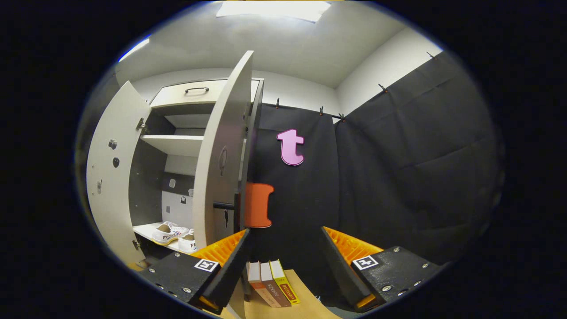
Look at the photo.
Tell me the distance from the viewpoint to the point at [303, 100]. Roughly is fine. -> The depth is 158cm.
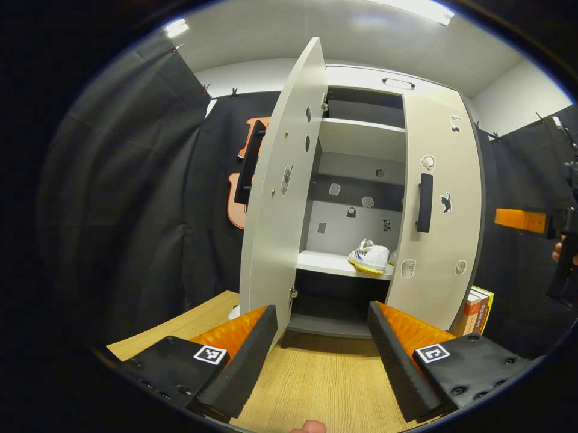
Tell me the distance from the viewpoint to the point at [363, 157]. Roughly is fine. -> The depth is 70cm.
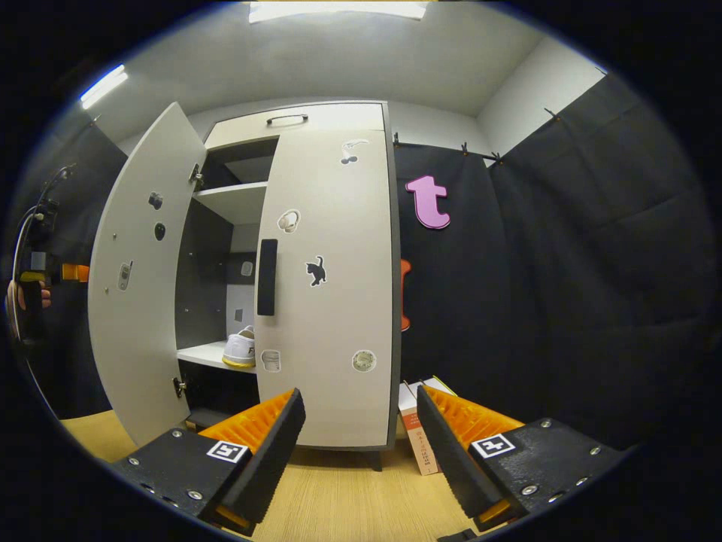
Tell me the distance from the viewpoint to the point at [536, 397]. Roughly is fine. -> The depth is 59cm.
